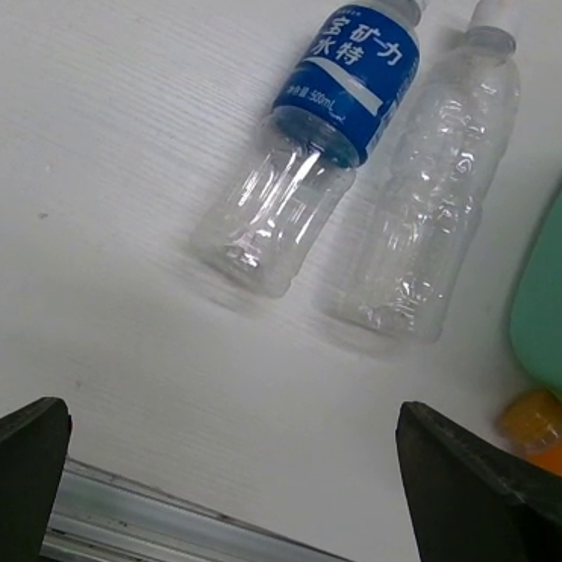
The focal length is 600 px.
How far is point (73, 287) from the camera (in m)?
0.37
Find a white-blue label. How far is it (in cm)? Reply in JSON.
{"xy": [355, 74], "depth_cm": 31.8}
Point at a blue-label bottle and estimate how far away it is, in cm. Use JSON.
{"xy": [338, 102], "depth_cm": 31.9}
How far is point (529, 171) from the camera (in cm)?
40.8
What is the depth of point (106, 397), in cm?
37.9
